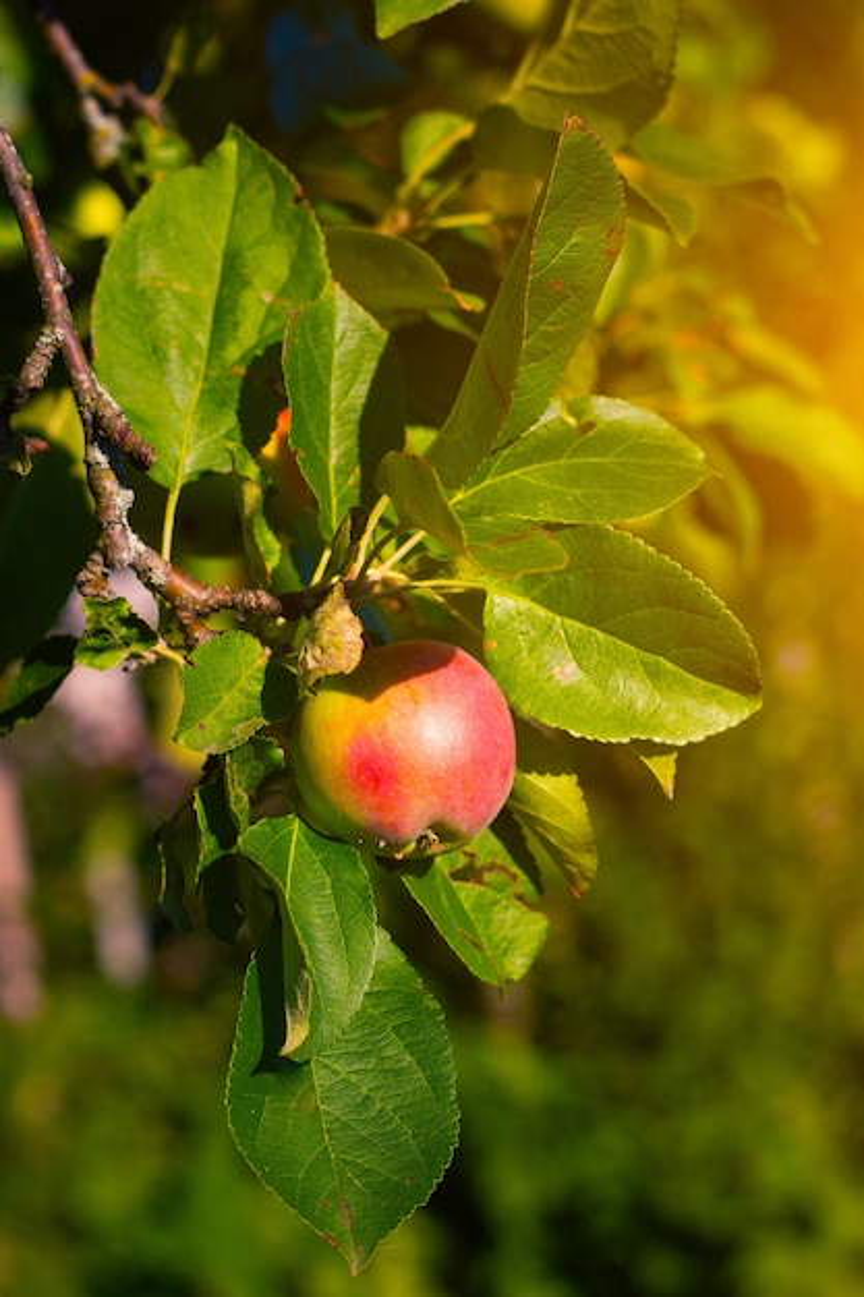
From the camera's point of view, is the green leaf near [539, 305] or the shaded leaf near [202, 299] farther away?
the shaded leaf
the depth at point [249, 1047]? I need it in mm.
573 mm
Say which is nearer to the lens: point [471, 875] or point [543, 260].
point [543, 260]
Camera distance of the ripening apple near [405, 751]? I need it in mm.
567 mm
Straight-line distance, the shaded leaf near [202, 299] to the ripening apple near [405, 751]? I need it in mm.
163 mm
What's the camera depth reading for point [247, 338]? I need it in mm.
648 mm
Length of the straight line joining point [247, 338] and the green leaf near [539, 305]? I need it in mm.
128 mm
